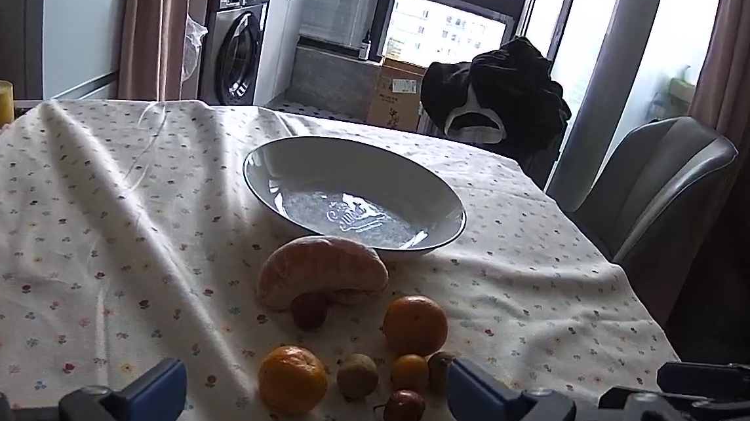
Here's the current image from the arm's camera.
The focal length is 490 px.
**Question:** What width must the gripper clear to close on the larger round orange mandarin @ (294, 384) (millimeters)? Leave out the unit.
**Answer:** 38

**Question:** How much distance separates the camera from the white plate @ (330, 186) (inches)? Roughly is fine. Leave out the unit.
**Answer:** 20

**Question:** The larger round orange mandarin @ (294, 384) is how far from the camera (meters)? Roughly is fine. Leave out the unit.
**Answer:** 0.26

